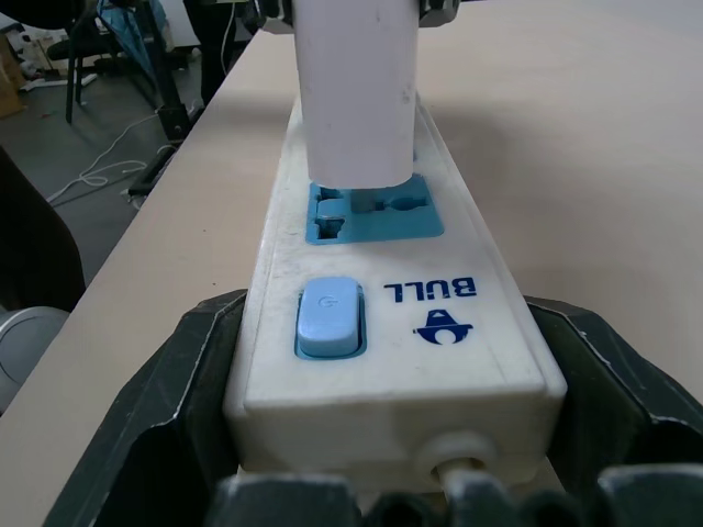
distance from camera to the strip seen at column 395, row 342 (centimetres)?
About 7.2 centimetres.
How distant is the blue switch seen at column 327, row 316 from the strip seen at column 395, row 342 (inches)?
About 0.5 inches.
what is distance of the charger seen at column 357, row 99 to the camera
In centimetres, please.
About 7.6 centimetres.
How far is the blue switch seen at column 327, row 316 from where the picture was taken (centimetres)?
About 7.3 centimetres.
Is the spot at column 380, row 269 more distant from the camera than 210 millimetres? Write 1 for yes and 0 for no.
0
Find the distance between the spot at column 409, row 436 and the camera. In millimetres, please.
About 68 millimetres.
